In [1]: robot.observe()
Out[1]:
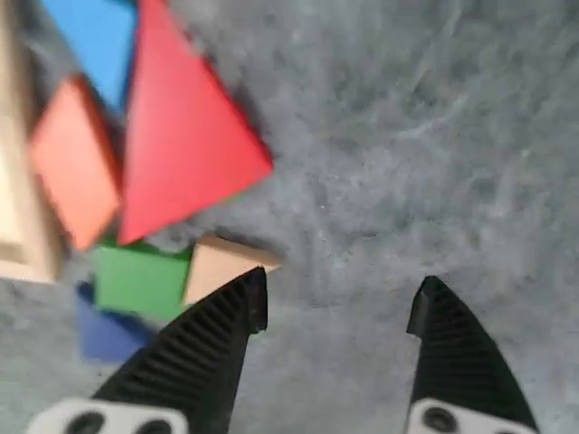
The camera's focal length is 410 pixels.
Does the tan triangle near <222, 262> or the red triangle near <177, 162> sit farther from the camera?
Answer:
tan triangle
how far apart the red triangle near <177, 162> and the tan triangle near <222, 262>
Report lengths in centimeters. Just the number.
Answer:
4.6
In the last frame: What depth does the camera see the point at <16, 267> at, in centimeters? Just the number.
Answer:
17.6
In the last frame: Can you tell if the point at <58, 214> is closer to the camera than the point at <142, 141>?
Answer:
Nope.
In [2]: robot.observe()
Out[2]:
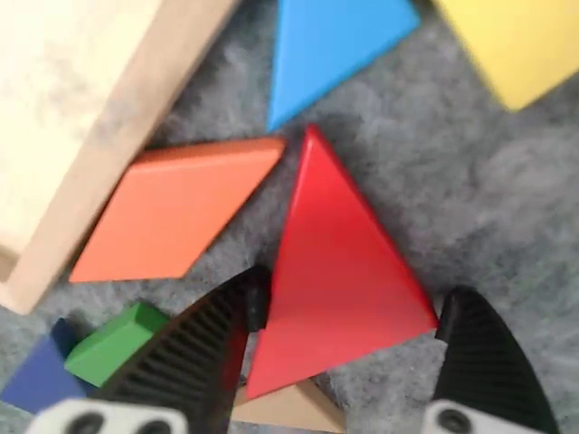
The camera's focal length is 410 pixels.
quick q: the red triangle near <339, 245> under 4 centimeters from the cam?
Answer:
Nope.
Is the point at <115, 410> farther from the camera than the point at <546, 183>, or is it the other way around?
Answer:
point at <546, 183>
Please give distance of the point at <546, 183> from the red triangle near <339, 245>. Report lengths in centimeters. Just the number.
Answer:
4.9
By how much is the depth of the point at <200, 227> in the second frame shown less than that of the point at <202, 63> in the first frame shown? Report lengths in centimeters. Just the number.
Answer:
3.2
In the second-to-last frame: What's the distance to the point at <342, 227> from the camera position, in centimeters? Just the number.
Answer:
16.6
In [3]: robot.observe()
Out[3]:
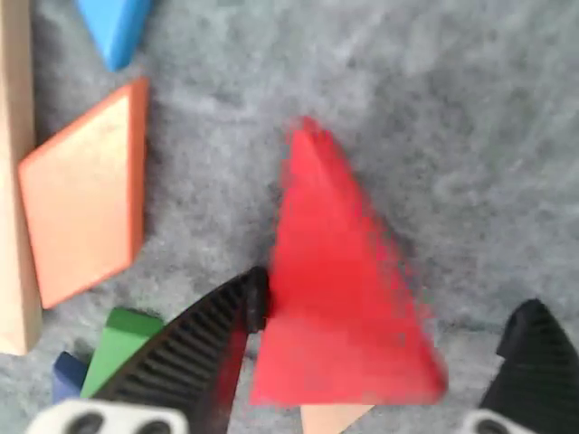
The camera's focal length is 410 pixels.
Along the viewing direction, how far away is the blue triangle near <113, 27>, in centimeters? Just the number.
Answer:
7.6
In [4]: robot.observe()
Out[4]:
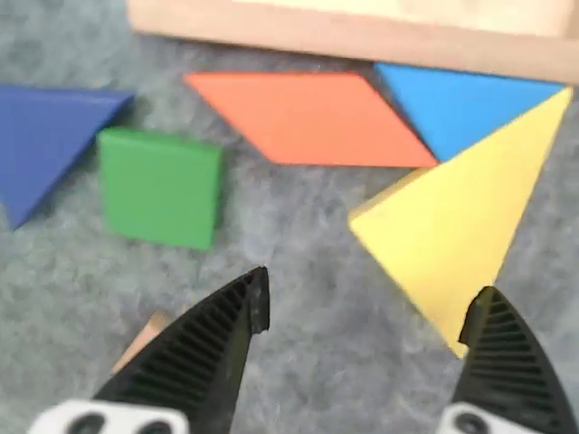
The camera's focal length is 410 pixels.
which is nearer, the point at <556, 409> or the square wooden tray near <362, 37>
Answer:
point at <556, 409>
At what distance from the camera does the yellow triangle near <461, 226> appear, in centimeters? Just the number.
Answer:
12.8
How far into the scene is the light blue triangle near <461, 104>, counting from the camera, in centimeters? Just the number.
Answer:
11.3
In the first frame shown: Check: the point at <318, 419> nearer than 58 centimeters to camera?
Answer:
Yep.
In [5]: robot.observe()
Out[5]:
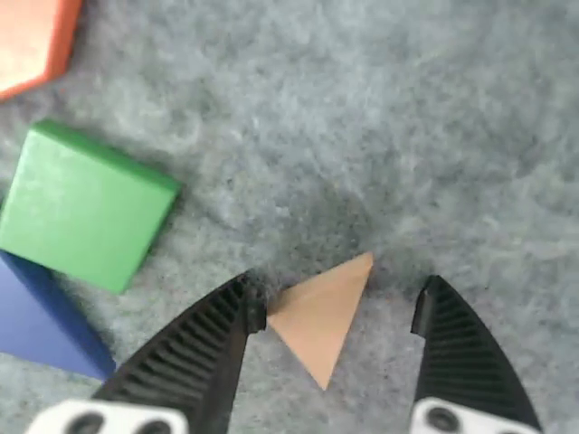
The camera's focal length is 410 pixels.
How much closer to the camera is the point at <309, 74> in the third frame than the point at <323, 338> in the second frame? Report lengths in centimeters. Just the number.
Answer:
3.0
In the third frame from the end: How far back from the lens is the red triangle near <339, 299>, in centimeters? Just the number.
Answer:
10.6
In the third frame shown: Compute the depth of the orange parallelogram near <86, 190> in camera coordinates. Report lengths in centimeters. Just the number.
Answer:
9.5
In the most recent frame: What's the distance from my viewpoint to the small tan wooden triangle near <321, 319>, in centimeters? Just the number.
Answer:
11.9
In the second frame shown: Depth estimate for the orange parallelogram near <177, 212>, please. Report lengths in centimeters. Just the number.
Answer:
9.6
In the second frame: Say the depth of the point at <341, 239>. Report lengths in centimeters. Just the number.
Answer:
9.8
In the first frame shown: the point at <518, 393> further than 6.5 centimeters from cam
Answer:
Yep.
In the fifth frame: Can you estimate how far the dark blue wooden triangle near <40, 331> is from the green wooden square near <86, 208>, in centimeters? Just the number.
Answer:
4.6
